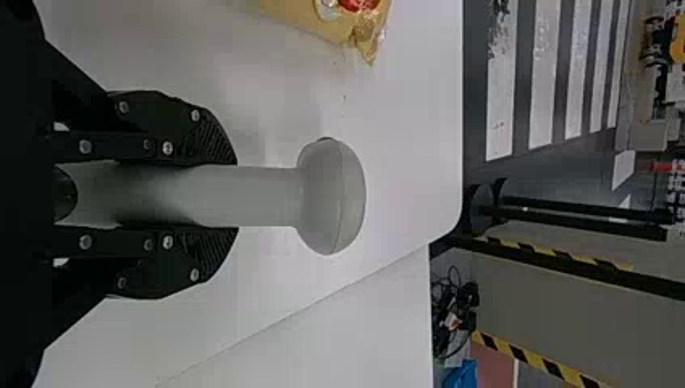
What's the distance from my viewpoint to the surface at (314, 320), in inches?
Approximately 14.1 in.
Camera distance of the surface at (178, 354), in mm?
Approximately 236 mm.
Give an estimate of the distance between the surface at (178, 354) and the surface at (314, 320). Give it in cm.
Approximately 14.8 cm.
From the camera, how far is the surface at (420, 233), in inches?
Approximately 16.8 in.
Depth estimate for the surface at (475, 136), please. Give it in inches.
Approximately 81.9 in.
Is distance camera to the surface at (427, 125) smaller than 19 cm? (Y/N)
N.
